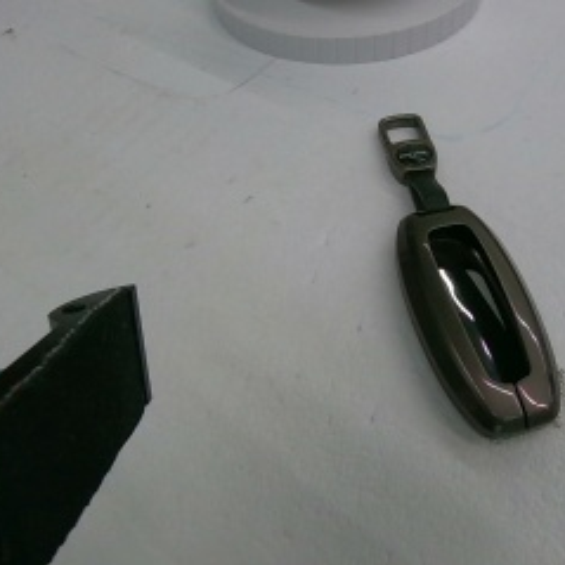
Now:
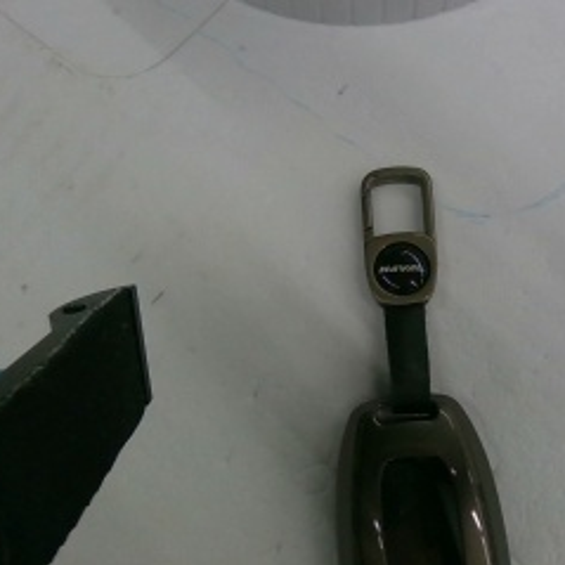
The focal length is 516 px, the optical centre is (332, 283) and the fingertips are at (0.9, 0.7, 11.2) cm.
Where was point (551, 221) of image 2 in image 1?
[501, 135]
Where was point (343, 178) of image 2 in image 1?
[365, 128]
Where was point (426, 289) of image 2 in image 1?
[433, 162]
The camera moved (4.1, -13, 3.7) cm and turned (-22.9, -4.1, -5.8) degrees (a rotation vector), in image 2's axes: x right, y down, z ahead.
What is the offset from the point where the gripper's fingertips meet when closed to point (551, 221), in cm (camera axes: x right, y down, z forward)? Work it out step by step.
Match in image 1: (501, 135)
Lens distortion: small
Corrected for the turn = (501, 135) rotated by (22.9, 4.1, 5.8) degrees = (618, -116)
Parallax in y = -116 - 221 = -337 px
Pixels from centre = -116 - 283 = -399 px
Depth = (focal length · move down - pixels from centre · move ahead) / parallax = (516 · (-13) - (-399) · 3.7) / (-337) = (-6708 - (-1476.3)) / (-337) = -5231.7 / (-337) = 15.5 cm
Right of the camera = (x - centre x) · depth / focal length = (551 - 332) · 15.5 / 516 = 6.6 cm
Down from the camera = (y - centre y) · depth / focal length = (221 - 283) · 15.5 / 516 = -1.9 cm
Offset = (right, down, depth) - fingertips = (6.6, -1.9, 15.5) - (0.9, 0.7, 11.2) = (5.7, -2.6, 4.3) cm
Would the fingertips close on that exact spot? no
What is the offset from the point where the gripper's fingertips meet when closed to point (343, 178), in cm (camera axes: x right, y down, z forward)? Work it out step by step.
Match in image 1: (365, 128)
Lens distortion: small
Corrected for the turn = (365, 128) rotated by (22.9, 4.1, 5.8) degrees = (447, -139)
Parallax in y = -139 - 178 = -317 px
Pixels from centre = -139 - 283 = -422 px
Depth = (focal length · move down - pixels from centre · move ahead) / parallax = (516 · (-13) - (-422) · 3.7) / (-317) = (-6708 - (-1561.4)) / (-317) = -5146.6 / (-317) = 16.2 cm
Right of the camera = (x - centre x) · depth / focal length = (343 - 332) · 16.2 / 516 = 0.3 cm
Down from the camera = (y - centre y) · depth / focal length = (178 - 283) · 16.2 / 516 = -3.3 cm
Offset = (right, down, depth) - fingertips = (0.3, -3.3, 16.2) - (0.9, 0.7, 11.2) = (-0.6, -4.0, 5.0) cm
Would the fingertips close on that exact spot? no
